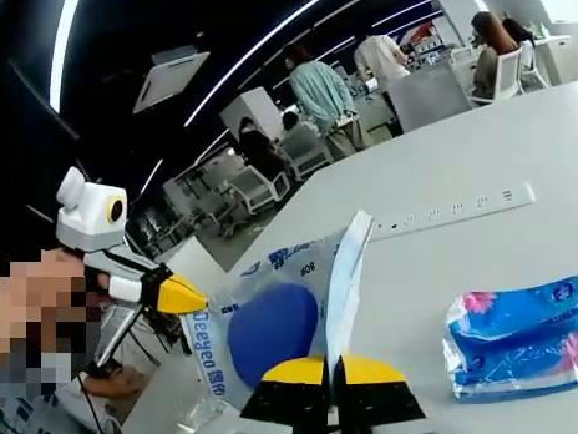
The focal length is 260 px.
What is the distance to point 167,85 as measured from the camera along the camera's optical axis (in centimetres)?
287.8

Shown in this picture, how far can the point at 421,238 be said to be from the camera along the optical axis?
13.71 inches

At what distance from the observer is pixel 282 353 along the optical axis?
150 mm

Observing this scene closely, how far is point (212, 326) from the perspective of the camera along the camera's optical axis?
0.221 m

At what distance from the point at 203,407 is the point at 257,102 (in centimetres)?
576.4

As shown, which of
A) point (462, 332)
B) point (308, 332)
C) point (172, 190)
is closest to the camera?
point (308, 332)

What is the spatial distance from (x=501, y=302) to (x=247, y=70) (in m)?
5.658

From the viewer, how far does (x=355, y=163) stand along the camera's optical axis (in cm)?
90.1

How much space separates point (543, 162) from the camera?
0.271 metres

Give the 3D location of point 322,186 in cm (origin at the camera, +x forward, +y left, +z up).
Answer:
(90.5, -11.3, 10.7)

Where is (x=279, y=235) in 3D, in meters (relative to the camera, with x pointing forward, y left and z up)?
(0.744, 0.027, -0.051)

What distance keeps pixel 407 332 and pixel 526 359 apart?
133 millimetres

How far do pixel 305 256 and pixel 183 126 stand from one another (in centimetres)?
589.8

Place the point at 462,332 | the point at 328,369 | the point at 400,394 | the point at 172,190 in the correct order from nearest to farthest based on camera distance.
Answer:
the point at 400,394 → the point at 328,369 → the point at 462,332 → the point at 172,190

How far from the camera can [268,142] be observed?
3.396 meters

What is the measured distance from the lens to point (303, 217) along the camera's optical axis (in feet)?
2.460

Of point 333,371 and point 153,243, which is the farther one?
point 153,243

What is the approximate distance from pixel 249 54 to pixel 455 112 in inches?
149.43

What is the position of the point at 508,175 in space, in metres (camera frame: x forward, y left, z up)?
(0.316, -0.355, 0.078)

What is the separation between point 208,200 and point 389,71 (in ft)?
12.565

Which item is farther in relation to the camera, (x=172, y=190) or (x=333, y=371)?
(x=172, y=190)

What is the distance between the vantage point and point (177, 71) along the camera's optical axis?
107.84 inches

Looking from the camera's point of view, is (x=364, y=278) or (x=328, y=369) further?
(x=364, y=278)
